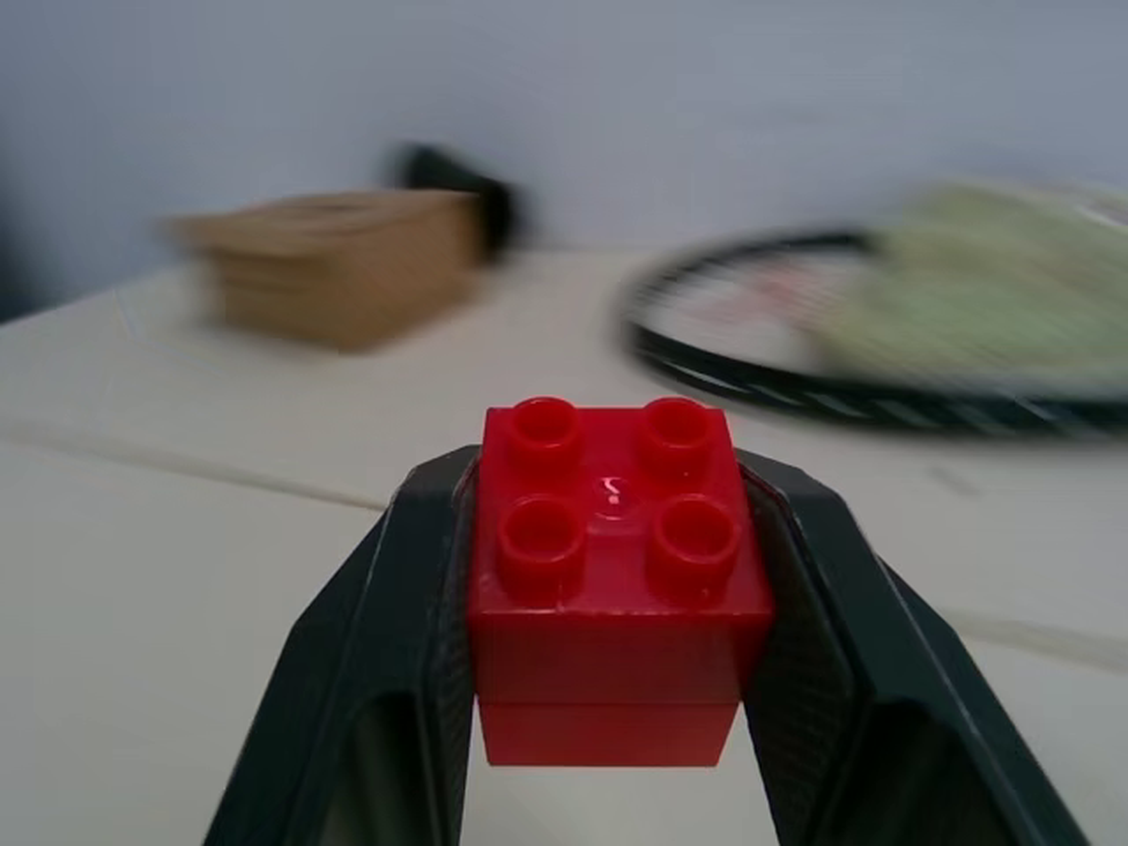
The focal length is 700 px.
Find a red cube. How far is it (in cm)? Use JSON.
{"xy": [614, 584], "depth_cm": 7.1}
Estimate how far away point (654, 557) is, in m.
0.070
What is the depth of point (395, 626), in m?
0.059
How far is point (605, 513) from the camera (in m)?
0.077
